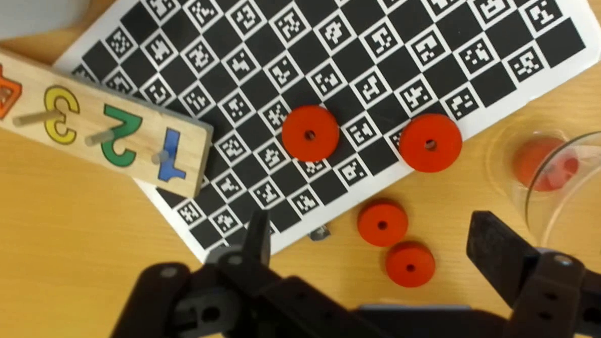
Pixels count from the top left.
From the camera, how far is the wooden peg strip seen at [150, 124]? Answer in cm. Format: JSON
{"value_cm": 24.8}
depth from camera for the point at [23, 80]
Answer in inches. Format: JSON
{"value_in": 10.0}
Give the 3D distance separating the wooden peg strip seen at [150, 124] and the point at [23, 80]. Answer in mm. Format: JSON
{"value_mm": 95}
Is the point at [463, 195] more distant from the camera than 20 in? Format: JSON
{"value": false}
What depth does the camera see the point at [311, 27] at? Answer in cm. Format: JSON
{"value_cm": 22.9}
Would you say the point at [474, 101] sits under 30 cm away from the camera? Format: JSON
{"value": true}
